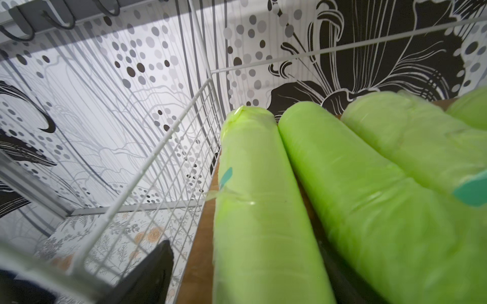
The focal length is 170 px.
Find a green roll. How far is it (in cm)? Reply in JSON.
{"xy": [410, 238], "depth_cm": 6.2}
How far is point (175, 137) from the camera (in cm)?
38.8
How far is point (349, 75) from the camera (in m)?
0.29
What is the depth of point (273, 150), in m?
0.12
